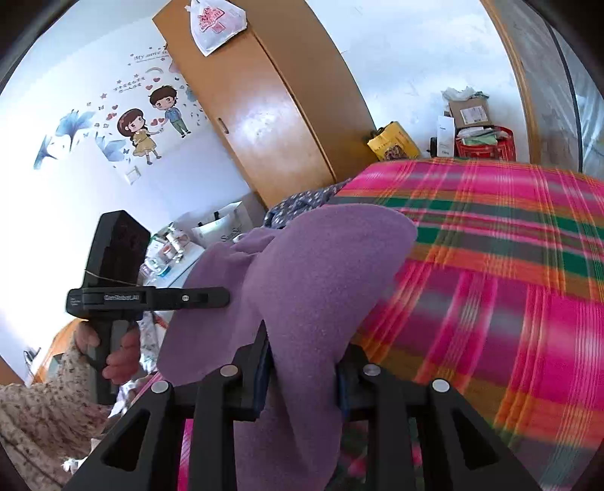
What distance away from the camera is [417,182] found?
0.364 metres

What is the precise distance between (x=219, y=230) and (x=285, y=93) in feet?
2.842

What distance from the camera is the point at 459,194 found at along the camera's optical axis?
28.3 cm

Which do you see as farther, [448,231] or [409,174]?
[409,174]

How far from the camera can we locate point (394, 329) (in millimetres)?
193

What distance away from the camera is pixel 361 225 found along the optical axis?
10.3 centimetres

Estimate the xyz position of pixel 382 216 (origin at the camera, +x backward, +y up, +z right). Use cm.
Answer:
(-10.5, 2.4, 4.0)

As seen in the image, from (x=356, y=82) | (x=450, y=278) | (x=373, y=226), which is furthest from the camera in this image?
(x=356, y=82)

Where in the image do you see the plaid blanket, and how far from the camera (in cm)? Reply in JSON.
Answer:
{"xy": [491, 264], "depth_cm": 17.9}

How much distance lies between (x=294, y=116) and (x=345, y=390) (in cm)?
109.2

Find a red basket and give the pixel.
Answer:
(487,150)

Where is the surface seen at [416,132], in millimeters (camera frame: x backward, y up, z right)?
(-1064, 777, 682)

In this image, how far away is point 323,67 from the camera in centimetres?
89.2

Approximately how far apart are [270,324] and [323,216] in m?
0.058

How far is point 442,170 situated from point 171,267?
1216 mm

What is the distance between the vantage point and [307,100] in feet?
2.890

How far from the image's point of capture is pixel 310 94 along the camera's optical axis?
88.1cm

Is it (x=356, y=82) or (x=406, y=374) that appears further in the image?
(x=356, y=82)

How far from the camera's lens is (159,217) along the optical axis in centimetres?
130.1

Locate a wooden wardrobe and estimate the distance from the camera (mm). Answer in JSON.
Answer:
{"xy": [271, 112], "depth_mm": 898}
